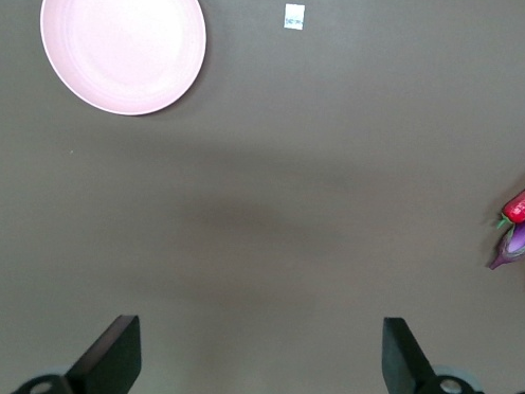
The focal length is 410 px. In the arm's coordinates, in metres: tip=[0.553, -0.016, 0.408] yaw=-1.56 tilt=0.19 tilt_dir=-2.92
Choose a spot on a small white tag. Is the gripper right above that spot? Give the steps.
Small white tag: at (293, 20)
Where the gripper would land: (268, 135)
Error right in the image ~ 0.038 m
Error up in the image ~ 0.150 m
Image right, in the arm's axes = (cos(yaw), sin(yaw)) = (cos(-1.56), sin(-1.56)) = (0.011, -1.000)
Image up, in the arm's axes = (-sin(yaw), cos(yaw)) = (1.000, 0.011)
Move = error right * image right + error up * image up = 0.038 * (0.011, -1.000) + 0.150 * (1.000, 0.011) = (0.150, -0.036) m
Target = tip + move = (0.553, -0.016) + (0.150, -0.036) = (0.703, -0.052) m
Distance to move = sqrt(0.150**2 + (-0.036)**2) = 0.154 m
Lined up (within 0.02 m)? 0.154 >= 0.02, so no
